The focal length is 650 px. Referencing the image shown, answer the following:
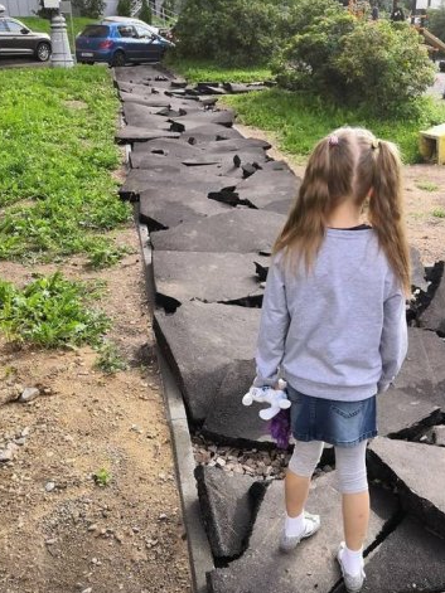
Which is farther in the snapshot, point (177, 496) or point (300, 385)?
point (177, 496)

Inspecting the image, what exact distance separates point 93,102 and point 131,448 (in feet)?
42.3

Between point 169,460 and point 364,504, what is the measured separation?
134 cm

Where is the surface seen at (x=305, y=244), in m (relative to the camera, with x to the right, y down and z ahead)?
(0.30, -0.18, 2.34)

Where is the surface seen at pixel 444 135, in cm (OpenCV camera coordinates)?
(365, -264, 1078)

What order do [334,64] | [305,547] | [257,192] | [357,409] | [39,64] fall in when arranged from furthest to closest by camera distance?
[39,64], [334,64], [257,192], [305,547], [357,409]

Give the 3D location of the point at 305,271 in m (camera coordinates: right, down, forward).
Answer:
(0.30, -0.09, 2.36)

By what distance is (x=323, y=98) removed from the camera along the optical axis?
14.8 meters

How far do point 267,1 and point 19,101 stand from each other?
543 inches

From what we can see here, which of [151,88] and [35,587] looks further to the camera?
[151,88]

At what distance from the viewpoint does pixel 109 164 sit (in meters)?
9.99

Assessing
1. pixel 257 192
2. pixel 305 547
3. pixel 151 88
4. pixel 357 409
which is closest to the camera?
pixel 357 409

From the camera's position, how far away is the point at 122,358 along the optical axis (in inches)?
182

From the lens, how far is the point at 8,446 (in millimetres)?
3668

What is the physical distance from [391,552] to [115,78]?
19.6m

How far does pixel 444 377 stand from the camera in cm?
424

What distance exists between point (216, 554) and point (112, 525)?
0.57 metres

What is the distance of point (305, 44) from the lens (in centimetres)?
1453

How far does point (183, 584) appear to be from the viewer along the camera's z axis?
9.40 feet

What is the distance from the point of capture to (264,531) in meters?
3.06

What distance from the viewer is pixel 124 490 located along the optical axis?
338 centimetres

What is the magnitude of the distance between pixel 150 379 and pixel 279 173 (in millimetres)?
5695

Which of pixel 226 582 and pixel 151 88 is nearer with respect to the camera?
pixel 226 582
